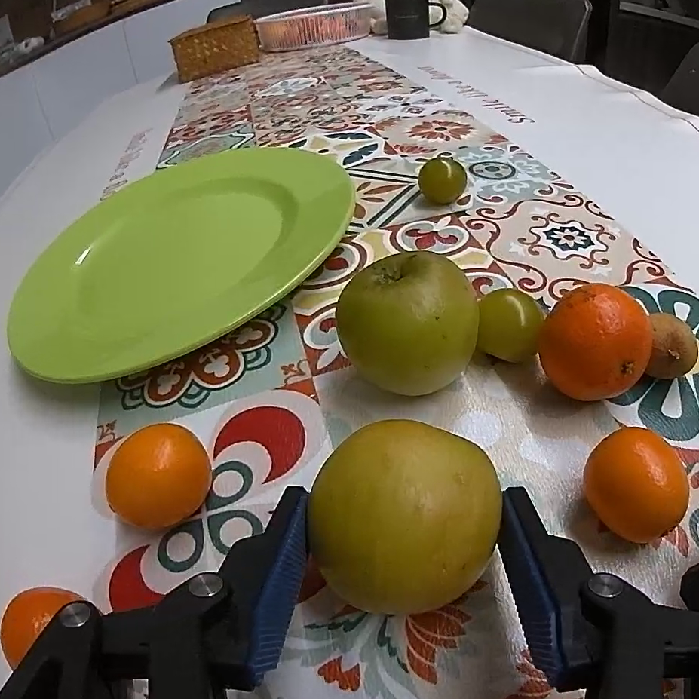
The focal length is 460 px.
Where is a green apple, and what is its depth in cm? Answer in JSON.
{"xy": [407, 318], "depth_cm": 14.0}
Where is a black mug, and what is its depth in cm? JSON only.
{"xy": [407, 11], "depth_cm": 67.2}
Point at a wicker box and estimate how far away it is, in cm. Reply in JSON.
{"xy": [222, 45], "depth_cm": 63.5}
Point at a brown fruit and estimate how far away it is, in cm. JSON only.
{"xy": [675, 345], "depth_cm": 15.2}
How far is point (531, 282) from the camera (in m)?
0.21
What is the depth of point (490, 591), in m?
0.12
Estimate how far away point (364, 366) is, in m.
0.15
